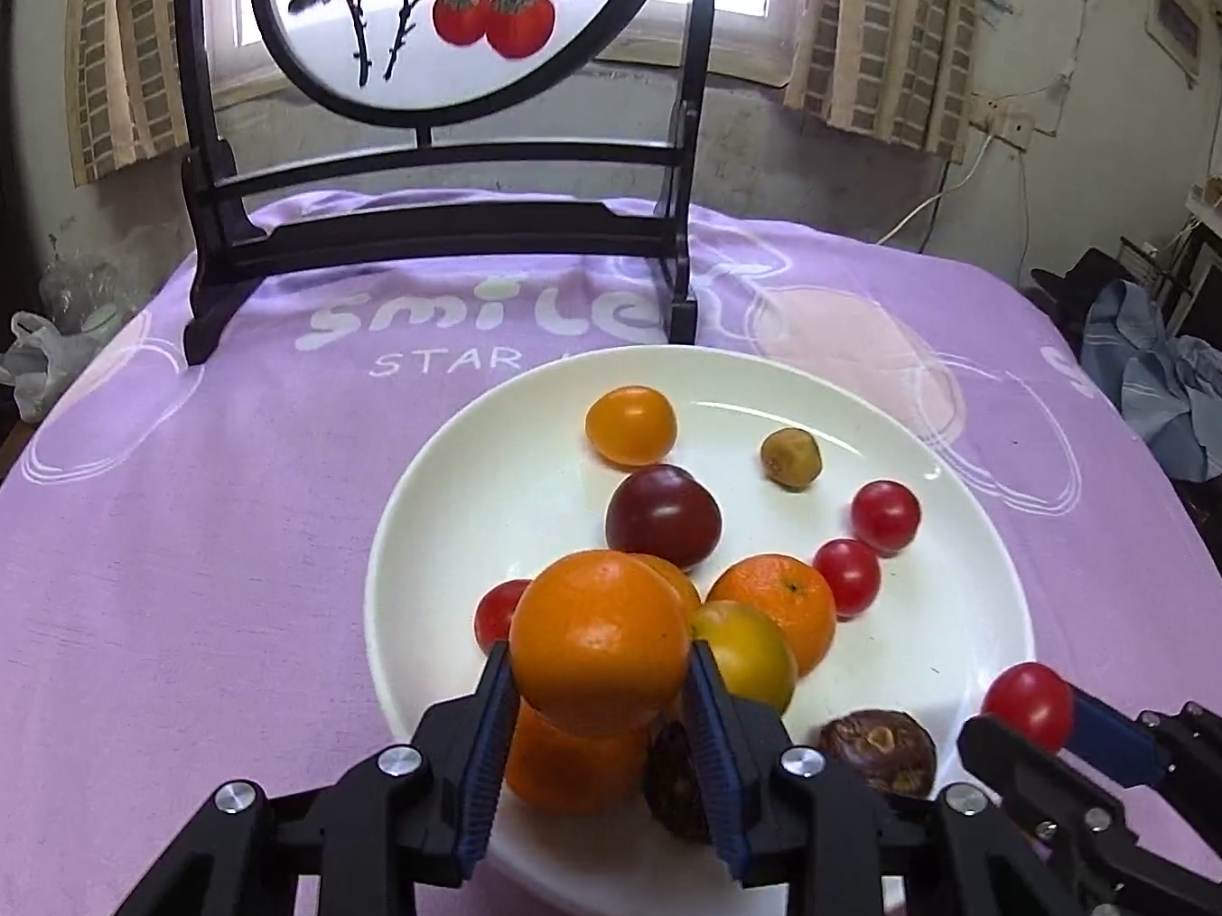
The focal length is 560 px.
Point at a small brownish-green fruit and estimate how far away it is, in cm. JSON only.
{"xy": [790, 460], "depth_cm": 23.6}
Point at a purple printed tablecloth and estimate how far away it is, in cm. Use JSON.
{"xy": [154, 514], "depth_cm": 21.4}
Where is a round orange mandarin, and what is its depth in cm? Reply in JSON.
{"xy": [597, 639], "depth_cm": 9.9}
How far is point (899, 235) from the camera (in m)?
0.89
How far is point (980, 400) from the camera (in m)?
0.31
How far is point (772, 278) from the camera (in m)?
0.39
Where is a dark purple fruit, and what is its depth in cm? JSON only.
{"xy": [663, 518], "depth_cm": 18.8}
